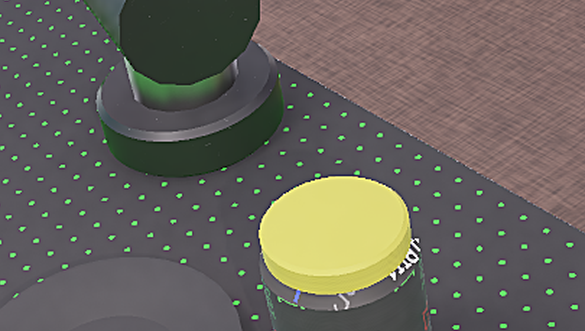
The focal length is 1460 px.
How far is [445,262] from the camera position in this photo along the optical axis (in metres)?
0.80

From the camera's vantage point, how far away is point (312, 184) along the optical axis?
0.69 meters

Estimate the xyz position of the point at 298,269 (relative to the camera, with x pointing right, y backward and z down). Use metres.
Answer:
(0.002, -0.650, 0.046)

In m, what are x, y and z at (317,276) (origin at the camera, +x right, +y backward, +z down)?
(0.011, -0.647, 0.049)

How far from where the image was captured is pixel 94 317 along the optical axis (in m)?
0.80

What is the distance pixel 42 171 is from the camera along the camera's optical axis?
91.9 centimetres

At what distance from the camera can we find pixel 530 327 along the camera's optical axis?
75.0 centimetres

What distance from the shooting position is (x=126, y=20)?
2.675 ft

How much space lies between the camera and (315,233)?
666 mm

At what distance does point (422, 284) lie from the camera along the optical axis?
684mm

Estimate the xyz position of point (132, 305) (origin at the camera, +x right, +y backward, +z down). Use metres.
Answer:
(-0.088, -0.797, 0.077)

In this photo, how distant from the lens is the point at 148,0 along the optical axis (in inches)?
32.07
